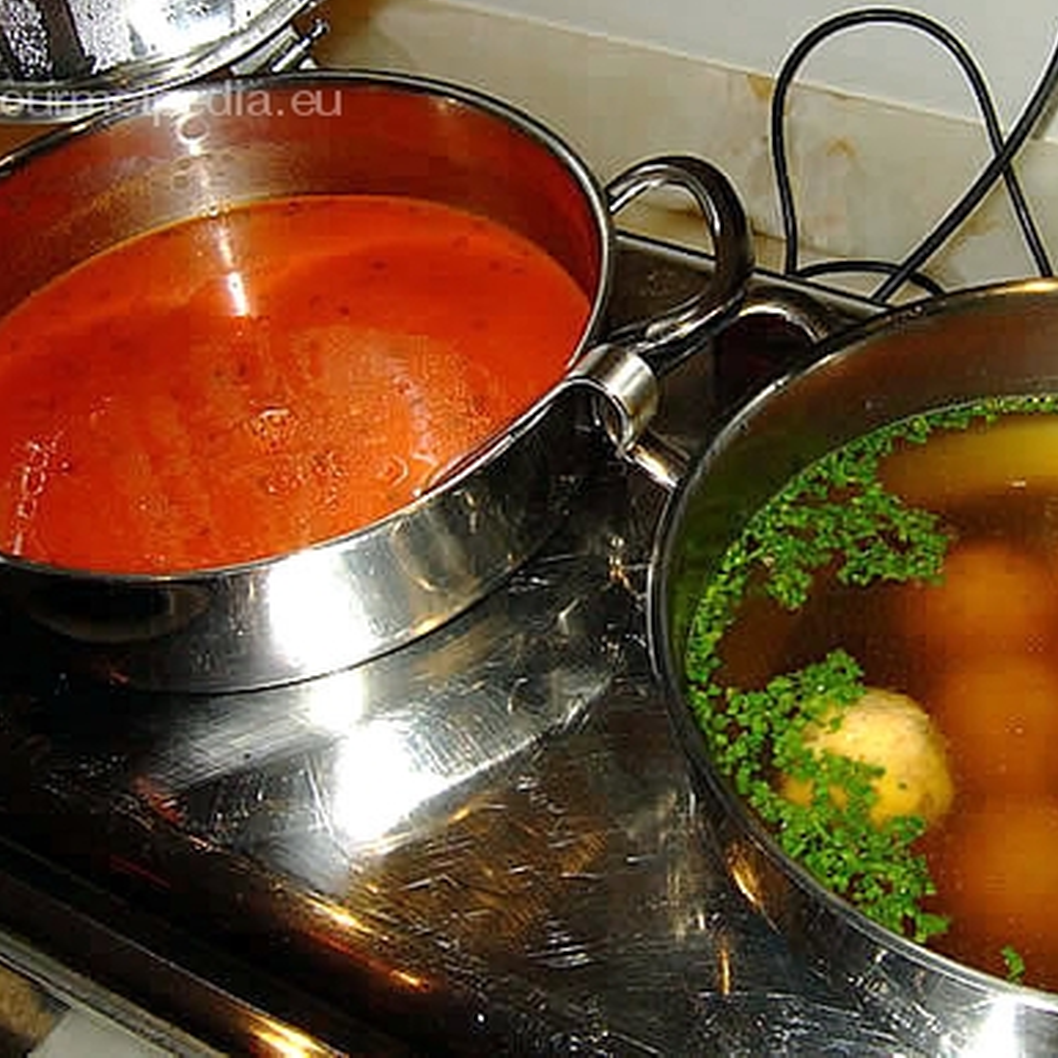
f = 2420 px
* **the spot at pixel [171, 625]/the spot at pixel [867, 155] farther from lens:** the spot at pixel [867, 155]
* **measured distance the round meatball near [888, 751] to the pot handle near [641, 383]:** 13.2 centimeters
* **distance the spot at pixel [289, 485] to the spot at pixel [75, 493]:** 7.2 centimeters
* **the pot handle near [641, 383] distance to camera:** 72.3 centimeters
* **depth reading for the round meatball near [888, 751]:** 71.7 centimeters
* **real distance the spot at pixel [867, 155] to the spot at pixel [171, 625]:** 37.8 centimeters
* **estimated depth of the spot at pixel [289, 485]:** 80.1 centimeters
* **the spot at pixel [75, 493] depth from viewpoint:** 80.5 centimeters
